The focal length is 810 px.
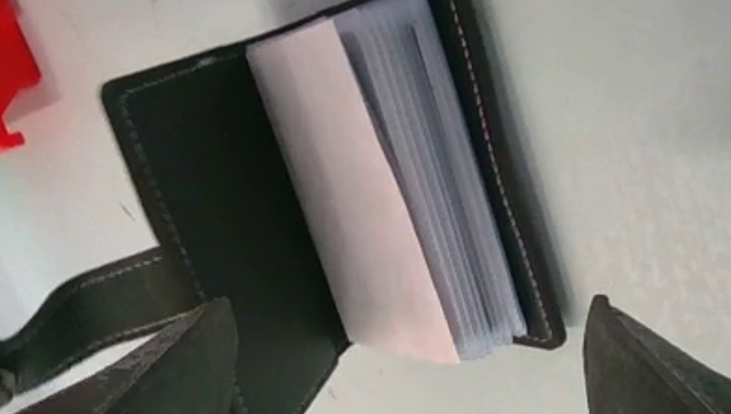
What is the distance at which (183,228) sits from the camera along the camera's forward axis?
205 millimetres

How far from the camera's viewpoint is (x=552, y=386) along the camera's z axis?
230 millimetres

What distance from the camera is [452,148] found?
0.202m

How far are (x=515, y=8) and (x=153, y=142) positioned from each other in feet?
0.309

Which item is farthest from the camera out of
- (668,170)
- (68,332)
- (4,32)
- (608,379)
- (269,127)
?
(4,32)

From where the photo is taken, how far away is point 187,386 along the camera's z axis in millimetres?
117

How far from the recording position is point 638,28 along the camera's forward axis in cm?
17.2

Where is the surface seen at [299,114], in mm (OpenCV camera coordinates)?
(-17, -24, 216)

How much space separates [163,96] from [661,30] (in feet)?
0.394

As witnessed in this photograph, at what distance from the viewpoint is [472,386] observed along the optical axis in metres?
0.255

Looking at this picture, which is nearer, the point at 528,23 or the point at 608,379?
the point at 608,379

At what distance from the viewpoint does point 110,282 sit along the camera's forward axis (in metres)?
0.203

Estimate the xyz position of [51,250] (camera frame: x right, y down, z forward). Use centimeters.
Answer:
(-17.6, 2.5, 46.1)

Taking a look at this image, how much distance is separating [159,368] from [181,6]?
203 mm

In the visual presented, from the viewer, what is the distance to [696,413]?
9.0cm

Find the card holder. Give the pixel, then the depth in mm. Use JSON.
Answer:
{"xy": [215, 183], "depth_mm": 214}

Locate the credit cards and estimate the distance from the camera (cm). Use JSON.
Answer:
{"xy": [390, 183], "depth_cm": 20.0}

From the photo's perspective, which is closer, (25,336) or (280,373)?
(25,336)

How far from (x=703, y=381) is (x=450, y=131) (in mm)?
110
